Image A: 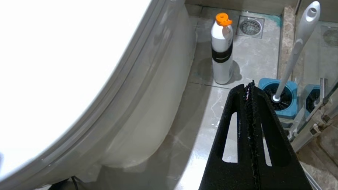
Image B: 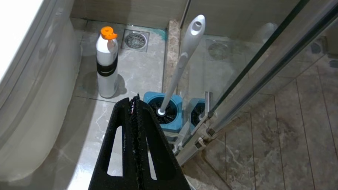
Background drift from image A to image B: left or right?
Left
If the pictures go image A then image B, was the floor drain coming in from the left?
No
